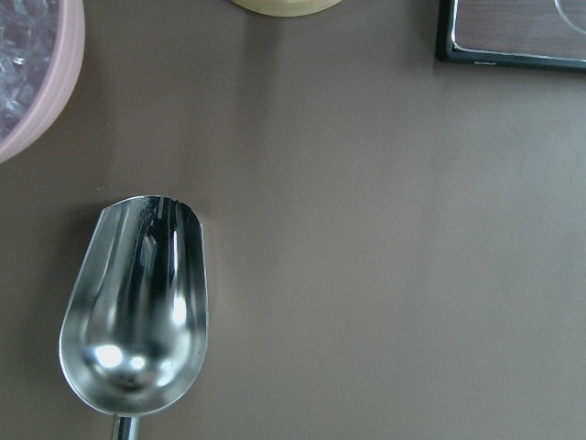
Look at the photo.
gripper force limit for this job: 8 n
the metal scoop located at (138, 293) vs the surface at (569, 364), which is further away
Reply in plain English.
In this photo, of the metal scoop located at (138, 293) and the surface at (569, 364), the more distant one is the surface at (569, 364).
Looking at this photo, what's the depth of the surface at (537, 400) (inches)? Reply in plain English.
The surface at (537, 400) lies at roughly 13.8 inches from the camera.
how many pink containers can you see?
there is one pink container.
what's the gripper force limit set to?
8 n
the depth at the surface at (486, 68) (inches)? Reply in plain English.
From the lens, the surface at (486, 68) is about 12.5 inches away.
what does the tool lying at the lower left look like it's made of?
shiny metal, probably stainless steel
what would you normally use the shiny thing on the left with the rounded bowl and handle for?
it's normally used for scooping up loose stuff like ice or dry food.
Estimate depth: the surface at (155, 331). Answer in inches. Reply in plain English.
Along the camera's viewing axis, the surface at (155, 331) is 11.6 inches out.
